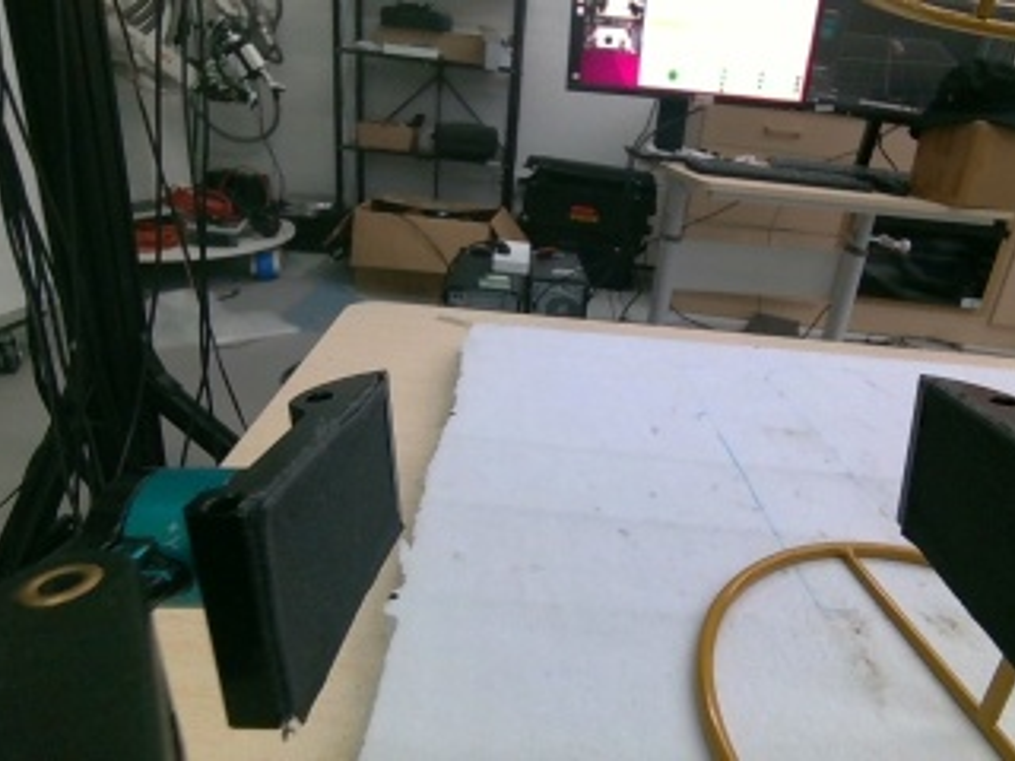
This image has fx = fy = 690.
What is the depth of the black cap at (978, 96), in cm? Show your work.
Actual span: about 13.4 cm
Opposite edges: (978, 61), (979, 118)
Span in pixels = sqrt((979 - 978)^2 + (118 - 61)^2) = 57 px
Depth = focal length * actual span / span in pixels = 690 * 13.4 / 57 = 162.2 cm
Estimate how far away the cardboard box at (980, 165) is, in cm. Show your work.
Actual span: about 16.9 cm
Opposite edges: (973, 203), (988, 125)
Span in pixels = sqrt((988 - 973)^2 + (203 - 125)^2) = 79 px
Depth = focal length * actual span / span in pixels = 690 * 16.9 / 79 = 147.6 cm
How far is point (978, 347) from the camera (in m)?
2.935
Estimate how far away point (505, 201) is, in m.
3.116
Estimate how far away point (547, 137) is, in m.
3.232
